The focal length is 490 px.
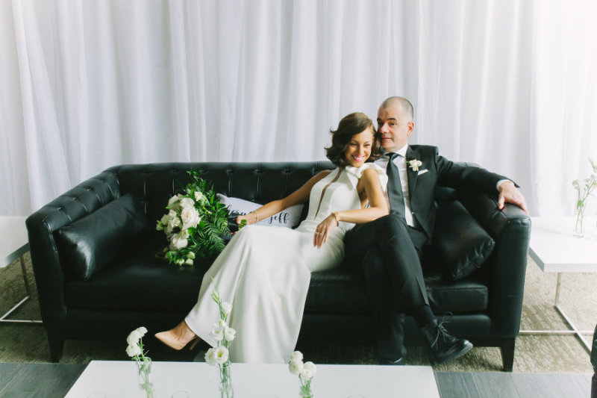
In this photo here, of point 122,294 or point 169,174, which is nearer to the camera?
point 122,294

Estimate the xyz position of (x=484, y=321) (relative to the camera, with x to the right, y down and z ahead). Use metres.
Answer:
(0.80, 0.52, 2.11)

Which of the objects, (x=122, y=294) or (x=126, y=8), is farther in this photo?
(x=126, y=8)

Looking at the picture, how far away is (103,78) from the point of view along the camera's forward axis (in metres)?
3.62

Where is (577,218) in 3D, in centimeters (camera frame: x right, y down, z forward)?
(141, 10, 250)

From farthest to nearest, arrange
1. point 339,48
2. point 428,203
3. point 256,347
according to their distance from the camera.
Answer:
point 339,48 > point 428,203 > point 256,347

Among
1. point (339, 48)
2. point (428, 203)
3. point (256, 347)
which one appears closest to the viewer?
point (256, 347)

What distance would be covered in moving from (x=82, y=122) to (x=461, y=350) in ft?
10.2

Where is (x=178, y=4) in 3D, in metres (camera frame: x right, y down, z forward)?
(-0.82, -1.34, 3.40)

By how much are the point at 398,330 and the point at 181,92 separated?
2.36 metres

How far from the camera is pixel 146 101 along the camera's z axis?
3637 mm

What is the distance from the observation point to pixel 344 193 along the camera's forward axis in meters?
2.47

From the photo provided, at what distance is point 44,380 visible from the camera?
2146 mm

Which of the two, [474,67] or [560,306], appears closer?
[560,306]

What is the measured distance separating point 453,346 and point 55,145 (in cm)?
326

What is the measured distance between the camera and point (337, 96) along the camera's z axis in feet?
11.3

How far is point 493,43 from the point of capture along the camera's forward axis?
3420mm

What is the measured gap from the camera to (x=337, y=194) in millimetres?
2465

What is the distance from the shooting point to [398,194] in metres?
2.57

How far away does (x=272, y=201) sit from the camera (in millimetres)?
2742

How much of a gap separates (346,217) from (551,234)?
1.08m

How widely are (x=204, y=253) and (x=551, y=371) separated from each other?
5.43ft

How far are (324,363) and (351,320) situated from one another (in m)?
0.28
